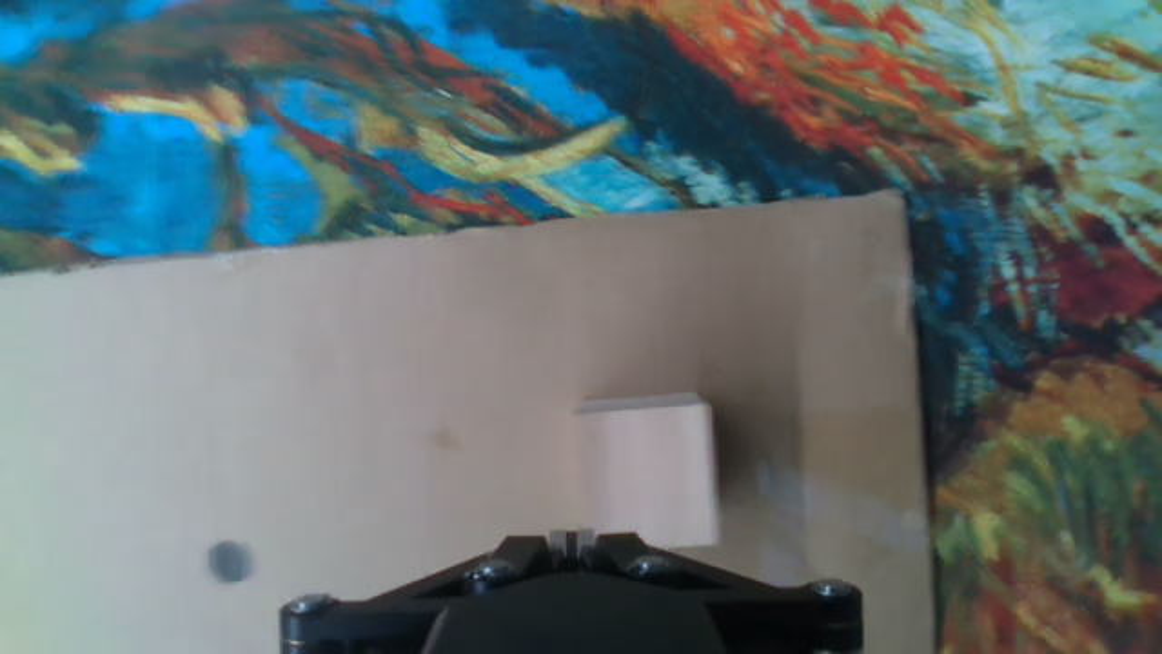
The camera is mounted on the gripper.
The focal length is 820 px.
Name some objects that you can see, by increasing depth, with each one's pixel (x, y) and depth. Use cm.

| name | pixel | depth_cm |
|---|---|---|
| wooden block | [650, 473] | 34.8 |
| brown cardboard sheet | [191, 449] | 40.8 |

